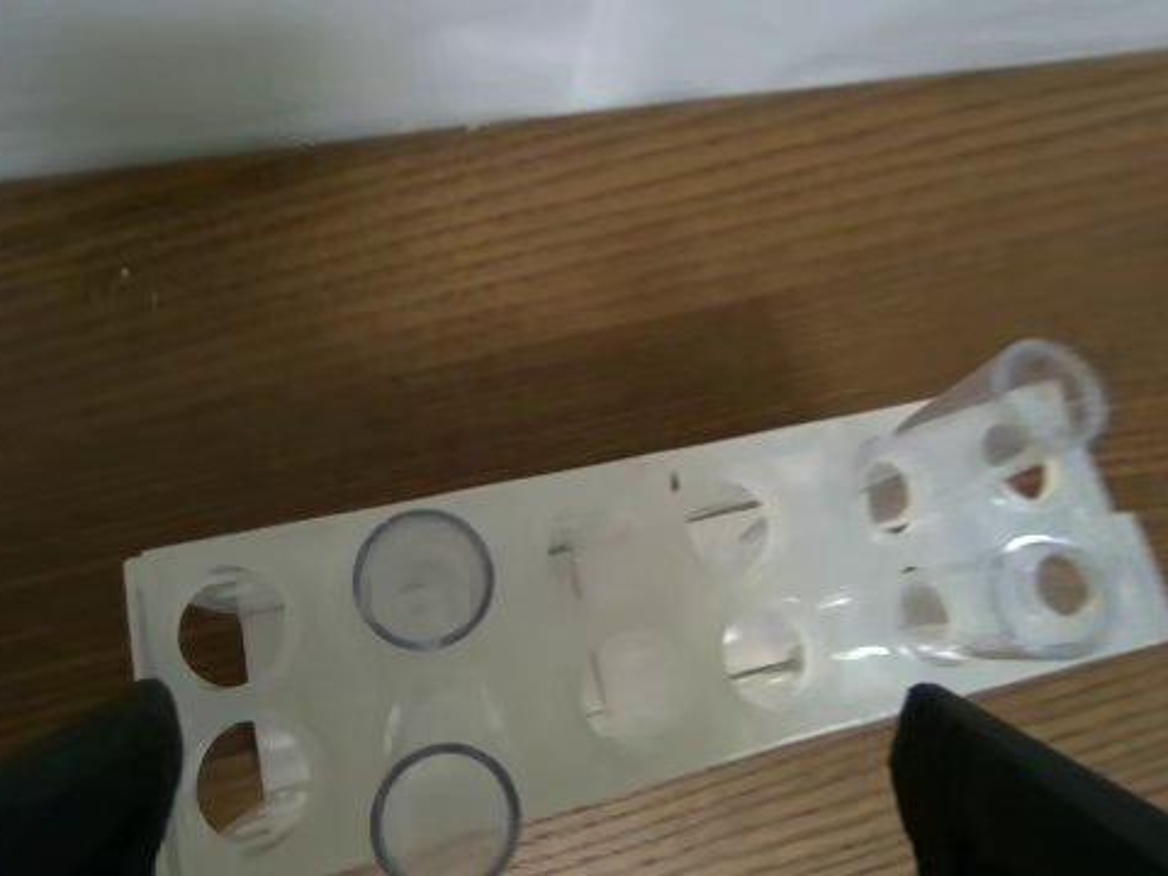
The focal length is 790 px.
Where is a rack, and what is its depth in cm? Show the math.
Pixel: (621, 643)
Endpoints: (601, 465), (675, 777)
Apparent size = √((675 − 601)² + (777 − 465)²) = 321 px
Actual size ≈ 5.4 cm
Depth = focal length × actual size ÷ apparent size = 790 × 5.4 ÷ 321 = 13.3 cm
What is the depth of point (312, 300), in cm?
24.0
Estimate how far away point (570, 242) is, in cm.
25.7
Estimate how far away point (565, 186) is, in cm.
26.2
